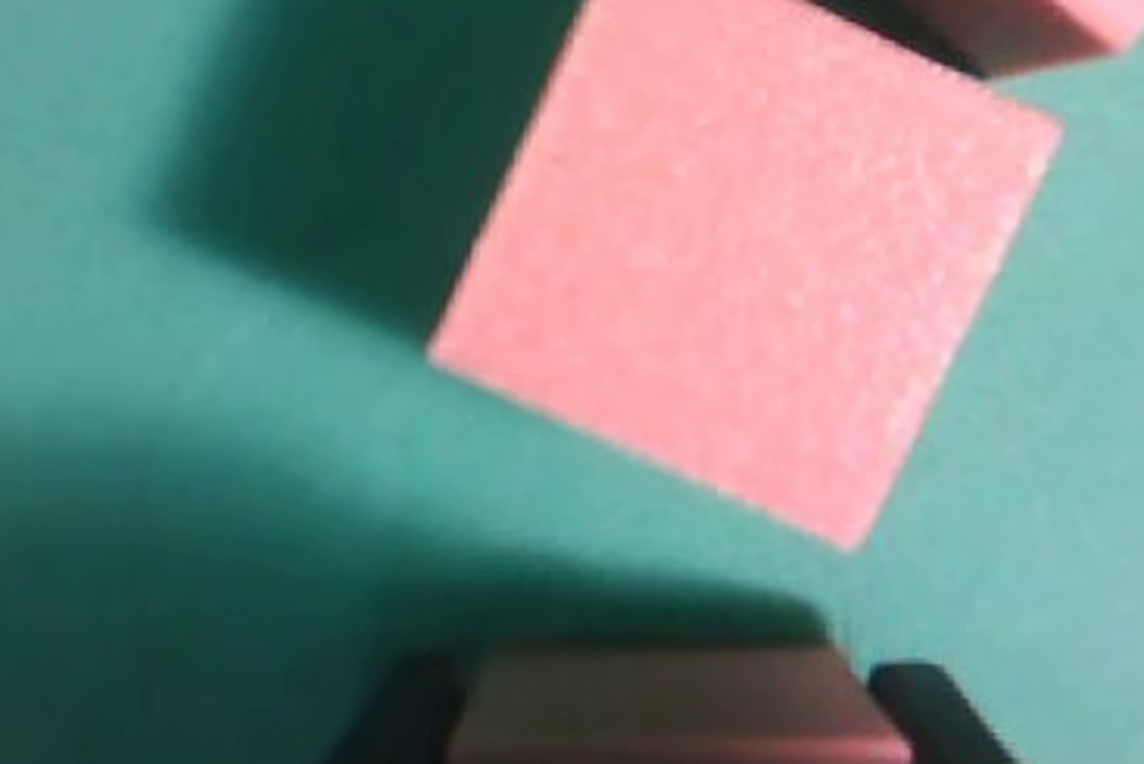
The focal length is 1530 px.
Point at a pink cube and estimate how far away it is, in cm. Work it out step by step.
Position in the image: (752, 219)
Opposite edges: (639, 453), (845, 23)
Apparent span = sqrt((845 - 639)^2 + (453 - 23)^2) = 477 px
True span: about 2.9 cm
Distance = focal length * true span / apparent span = 1530 * 2.9 / 477 = 9.3 cm
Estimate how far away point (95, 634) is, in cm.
12.5
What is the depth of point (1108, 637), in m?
0.131
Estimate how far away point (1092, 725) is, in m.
0.131
